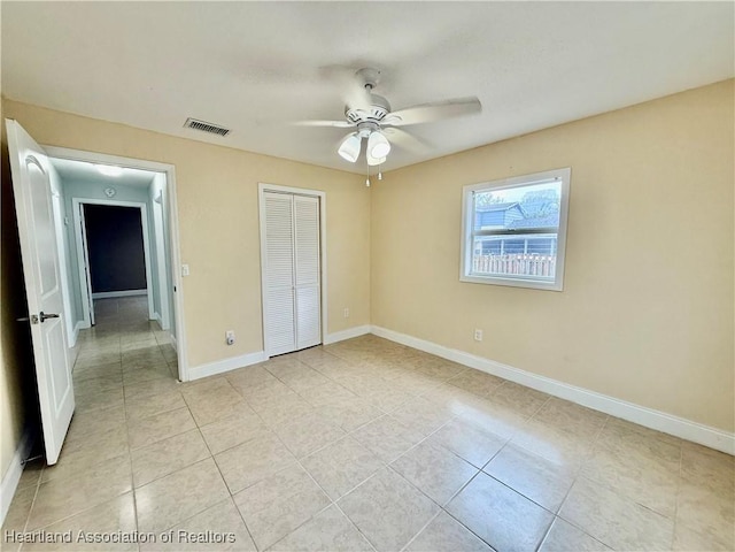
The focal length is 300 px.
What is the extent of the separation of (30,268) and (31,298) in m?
0.18

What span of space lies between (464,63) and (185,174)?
259 centimetres

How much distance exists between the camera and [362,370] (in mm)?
3242

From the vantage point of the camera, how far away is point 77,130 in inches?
91.4

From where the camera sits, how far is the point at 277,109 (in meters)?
2.24

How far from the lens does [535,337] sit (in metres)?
2.81

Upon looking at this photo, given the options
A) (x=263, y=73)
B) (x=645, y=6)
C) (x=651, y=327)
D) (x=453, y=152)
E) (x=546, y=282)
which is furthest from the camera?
(x=453, y=152)

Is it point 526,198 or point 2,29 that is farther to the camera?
point 526,198

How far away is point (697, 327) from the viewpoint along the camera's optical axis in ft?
6.59

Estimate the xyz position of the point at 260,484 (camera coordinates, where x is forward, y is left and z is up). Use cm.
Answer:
(171, 62, -121)

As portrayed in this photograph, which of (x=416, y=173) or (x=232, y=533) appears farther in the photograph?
(x=416, y=173)

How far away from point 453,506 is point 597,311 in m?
1.91

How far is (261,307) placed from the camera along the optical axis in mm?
3479

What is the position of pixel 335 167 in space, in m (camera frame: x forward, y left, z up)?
(3.90, 0.42, 1.43)

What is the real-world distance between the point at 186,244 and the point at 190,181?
0.61 meters

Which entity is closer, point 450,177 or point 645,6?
point 645,6

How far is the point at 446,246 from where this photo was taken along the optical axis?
3.51 meters

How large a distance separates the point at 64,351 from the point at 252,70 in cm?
250

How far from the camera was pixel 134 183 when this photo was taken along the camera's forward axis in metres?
4.79

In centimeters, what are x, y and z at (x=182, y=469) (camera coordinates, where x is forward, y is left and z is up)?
(182, 114, -119)

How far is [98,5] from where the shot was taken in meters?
1.28

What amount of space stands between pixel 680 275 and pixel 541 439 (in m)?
1.50

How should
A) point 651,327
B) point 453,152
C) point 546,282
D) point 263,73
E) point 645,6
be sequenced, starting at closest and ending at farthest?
1. point 645,6
2. point 263,73
3. point 651,327
4. point 546,282
5. point 453,152
